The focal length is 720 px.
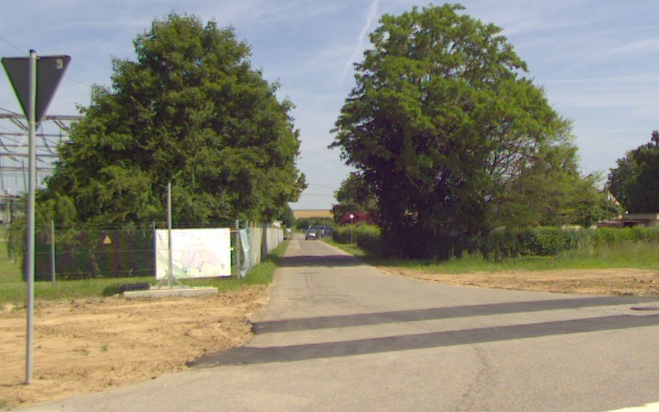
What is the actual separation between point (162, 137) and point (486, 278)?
1858 cm

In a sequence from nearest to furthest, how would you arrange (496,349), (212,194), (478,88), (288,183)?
(496,349) → (212,194) → (478,88) → (288,183)

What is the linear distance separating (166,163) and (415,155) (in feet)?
40.2

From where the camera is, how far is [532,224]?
156ft

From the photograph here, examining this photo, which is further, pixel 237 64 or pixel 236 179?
pixel 237 64

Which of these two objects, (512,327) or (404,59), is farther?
(404,59)

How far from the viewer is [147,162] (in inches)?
1385

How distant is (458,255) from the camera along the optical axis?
3663 centimetres

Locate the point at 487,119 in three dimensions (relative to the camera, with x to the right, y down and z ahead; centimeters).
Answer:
(872, -459, 3981)

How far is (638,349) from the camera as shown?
8.53 metres

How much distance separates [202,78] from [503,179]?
676 inches

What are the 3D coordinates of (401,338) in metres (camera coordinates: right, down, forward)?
(1.00, 1.78, 10.09)

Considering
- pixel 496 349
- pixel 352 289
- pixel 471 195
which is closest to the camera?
pixel 496 349

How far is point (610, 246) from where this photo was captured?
40.5 m

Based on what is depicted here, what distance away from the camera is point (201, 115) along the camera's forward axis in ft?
114

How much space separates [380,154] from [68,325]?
1181 inches

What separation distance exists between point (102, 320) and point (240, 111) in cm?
2785

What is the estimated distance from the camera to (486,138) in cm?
3670

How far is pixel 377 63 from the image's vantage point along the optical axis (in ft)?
132

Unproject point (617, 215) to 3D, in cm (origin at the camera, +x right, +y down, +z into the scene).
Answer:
(2212, 74, 5514)

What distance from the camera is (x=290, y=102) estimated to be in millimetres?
40563

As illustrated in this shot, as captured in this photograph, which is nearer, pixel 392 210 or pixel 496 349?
pixel 496 349

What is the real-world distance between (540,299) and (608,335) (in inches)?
248
